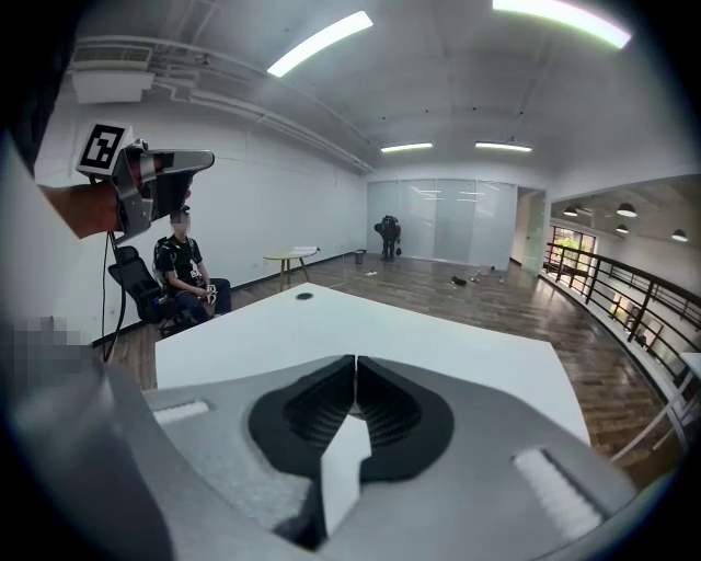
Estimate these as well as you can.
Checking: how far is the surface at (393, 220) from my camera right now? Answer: 3.92m
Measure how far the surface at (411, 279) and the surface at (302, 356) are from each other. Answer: 2.78m
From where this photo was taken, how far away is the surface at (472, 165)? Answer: 3.08m
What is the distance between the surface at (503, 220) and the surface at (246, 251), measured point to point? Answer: 5.46m
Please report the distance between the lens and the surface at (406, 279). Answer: 2.85m
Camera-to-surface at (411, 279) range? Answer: 2.85m
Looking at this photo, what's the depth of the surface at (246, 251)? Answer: 2.34m
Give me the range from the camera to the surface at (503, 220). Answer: 3.11m
